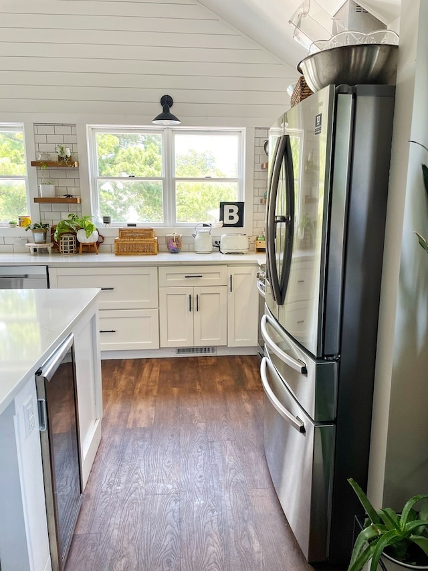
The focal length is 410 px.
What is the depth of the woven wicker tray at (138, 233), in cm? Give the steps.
Opposite edges: (118, 233), (154, 233)
True size ~ 34.5 cm
Size in the image = 154 - 118 = 36 px
Depth = focal length * true size / size in the image = 410 * 34.5 / 36 = 392.9 cm
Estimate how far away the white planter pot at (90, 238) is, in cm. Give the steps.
Opposite edges: (76, 236), (99, 237)
True size ~ 20.6 cm
Size in the image = sqrt((99 - 76)**2 + (237 - 236)**2) = 23 px
Depth = focal length * true size / size in the image = 410 * 20.6 / 23 = 367.2 cm
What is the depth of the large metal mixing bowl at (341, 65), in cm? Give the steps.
Opposite edges: (298, 71), (397, 61)
True size ~ 32.5 cm
Size in the image = sqrt((397 - 298)**2 + (71 - 61)**2) = 100 px
Depth = focal length * true size / size in the image = 410 * 32.5 / 100 = 133.2 cm
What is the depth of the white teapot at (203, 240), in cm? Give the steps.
Opposite edges: (201, 223), (203, 253)
True size ~ 28.4 cm
Size in the image = sqrt((203 - 201)**2 + (253 - 223)**2) = 30 px
Depth = focal length * true size / size in the image = 410 * 28.4 / 30 = 388.1 cm
